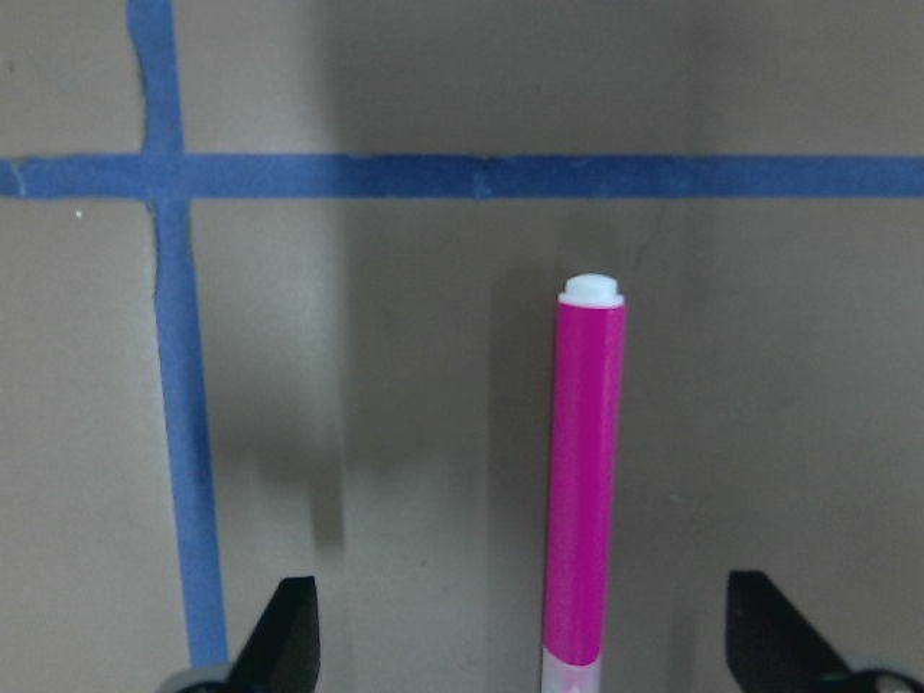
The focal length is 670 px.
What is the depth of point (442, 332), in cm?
16.3
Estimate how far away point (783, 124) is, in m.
0.16
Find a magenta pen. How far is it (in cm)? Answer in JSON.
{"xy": [592, 306], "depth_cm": 15.5}
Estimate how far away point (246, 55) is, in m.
0.14
